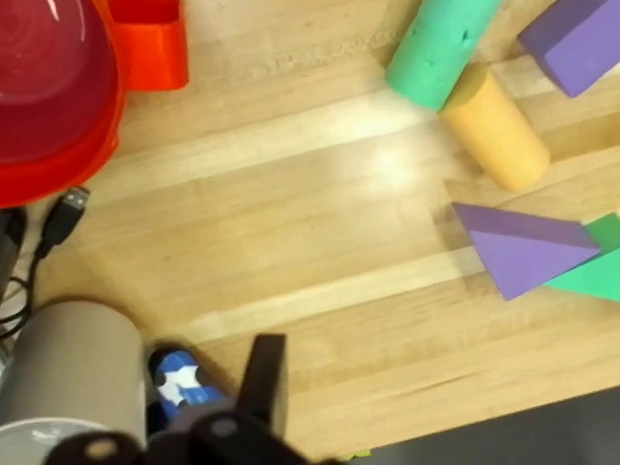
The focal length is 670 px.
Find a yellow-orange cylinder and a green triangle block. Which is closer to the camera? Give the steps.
Yellow-orange cylinder: pixel (494, 129), depth ≈ 38.6 cm
Green triangle block: pixel (613, 266), depth ≈ 47.0 cm
Depths: 38.6 < 47.0
Answer: yellow-orange cylinder
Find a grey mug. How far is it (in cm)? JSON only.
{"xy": [66, 371], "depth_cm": 39.0}
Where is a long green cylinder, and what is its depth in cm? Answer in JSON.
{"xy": [453, 34], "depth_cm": 34.9}
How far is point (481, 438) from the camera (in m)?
2.039
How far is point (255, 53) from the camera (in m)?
0.373
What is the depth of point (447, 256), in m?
0.484
